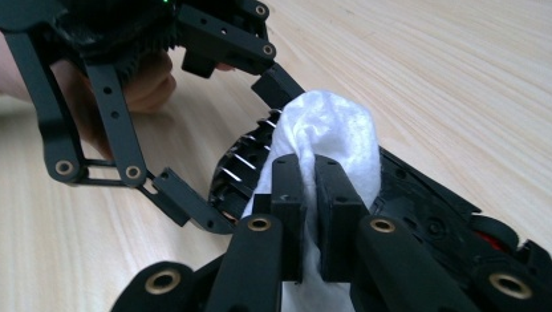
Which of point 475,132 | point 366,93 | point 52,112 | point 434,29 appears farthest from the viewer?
point 434,29

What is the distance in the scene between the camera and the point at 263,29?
154 mm

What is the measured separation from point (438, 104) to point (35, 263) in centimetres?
26.9

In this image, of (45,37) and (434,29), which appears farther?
(434,29)

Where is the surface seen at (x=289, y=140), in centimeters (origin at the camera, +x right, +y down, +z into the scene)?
(0.5, -0.6, 10.4)

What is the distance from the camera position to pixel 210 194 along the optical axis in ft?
0.440

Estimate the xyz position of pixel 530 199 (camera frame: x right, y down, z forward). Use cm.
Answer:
(13.6, 2.4, 15.4)

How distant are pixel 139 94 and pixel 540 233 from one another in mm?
224

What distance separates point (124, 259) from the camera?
153mm

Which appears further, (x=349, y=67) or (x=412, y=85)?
(x=349, y=67)

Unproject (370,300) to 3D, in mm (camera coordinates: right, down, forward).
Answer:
(21, 31, 62)

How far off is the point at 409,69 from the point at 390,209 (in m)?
0.171

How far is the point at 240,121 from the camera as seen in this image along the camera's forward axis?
0.210m

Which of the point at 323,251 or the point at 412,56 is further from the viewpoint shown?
the point at 412,56

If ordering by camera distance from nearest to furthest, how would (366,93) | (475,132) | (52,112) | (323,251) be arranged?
(323,251) < (52,112) < (475,132) < (366,93)

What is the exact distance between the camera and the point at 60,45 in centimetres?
11.6

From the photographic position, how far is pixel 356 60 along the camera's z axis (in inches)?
9.56

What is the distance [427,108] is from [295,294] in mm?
172

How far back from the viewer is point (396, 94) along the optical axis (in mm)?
213

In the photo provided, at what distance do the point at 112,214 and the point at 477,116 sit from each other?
243mm

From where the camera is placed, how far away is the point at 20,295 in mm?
146

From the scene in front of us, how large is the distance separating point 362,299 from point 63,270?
16.2 centimetres

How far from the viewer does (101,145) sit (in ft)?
0.434
